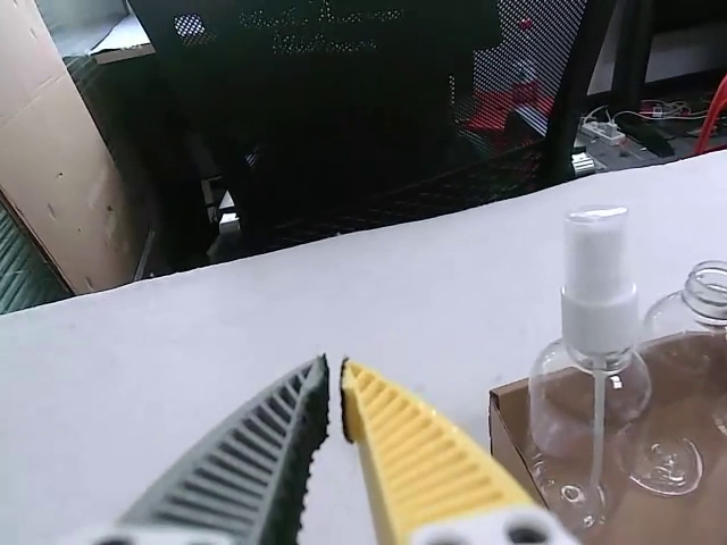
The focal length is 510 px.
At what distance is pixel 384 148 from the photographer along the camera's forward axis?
0.573 meters

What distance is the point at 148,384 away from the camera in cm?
33.0

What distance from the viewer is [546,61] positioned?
0.522 meters

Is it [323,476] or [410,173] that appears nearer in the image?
[323,476]

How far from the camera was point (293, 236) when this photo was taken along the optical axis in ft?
2.093

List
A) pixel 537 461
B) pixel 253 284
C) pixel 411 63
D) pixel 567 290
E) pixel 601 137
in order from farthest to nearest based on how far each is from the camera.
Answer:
pixel 601 137, pixel 411 63, pixel 253 284, pixel 537 461, pixel 567 290

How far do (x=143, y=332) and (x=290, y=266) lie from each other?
11.7 centimetres

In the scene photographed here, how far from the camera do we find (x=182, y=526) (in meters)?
0.078

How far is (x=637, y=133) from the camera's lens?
1660mm

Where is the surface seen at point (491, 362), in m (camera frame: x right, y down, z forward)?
(0.077, 0.053, 0.310)

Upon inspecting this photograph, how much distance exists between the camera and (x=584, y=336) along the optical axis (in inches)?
6.38

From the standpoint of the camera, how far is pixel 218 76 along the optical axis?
1.573 feet

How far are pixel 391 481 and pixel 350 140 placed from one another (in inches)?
19.73

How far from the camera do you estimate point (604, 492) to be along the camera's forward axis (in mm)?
203

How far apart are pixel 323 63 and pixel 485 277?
264 mm

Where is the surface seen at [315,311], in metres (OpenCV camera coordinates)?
(-0.034, 0.027, 0.364)

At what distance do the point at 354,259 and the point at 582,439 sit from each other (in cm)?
24.9

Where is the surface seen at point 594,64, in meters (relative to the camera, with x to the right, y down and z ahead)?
(0.236, -0.215, 0.525)

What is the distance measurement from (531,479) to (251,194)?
1.550 ft

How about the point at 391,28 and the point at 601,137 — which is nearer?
the point at 391,28

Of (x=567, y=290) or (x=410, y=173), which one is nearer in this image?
(x=567, y=290)

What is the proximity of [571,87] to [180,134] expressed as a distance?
3.834 ft

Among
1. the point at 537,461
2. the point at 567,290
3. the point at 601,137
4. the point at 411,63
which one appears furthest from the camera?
the point at 601,137
